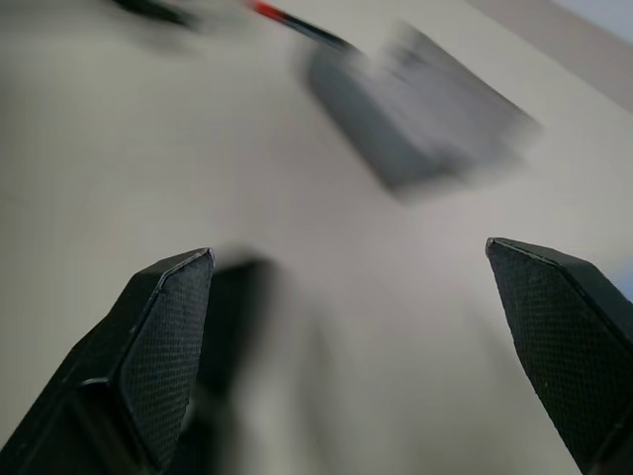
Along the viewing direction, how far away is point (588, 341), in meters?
approximately 0.064 meters

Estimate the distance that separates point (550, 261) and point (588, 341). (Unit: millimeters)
approximately 18 millimeters

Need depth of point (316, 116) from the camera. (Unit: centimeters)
approximately 29.7 centimeters

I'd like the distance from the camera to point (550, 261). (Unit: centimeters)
approximately 7.6 centimeters

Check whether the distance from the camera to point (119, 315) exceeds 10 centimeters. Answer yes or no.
no

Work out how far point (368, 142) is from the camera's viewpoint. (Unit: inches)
approximately 11.2 inches

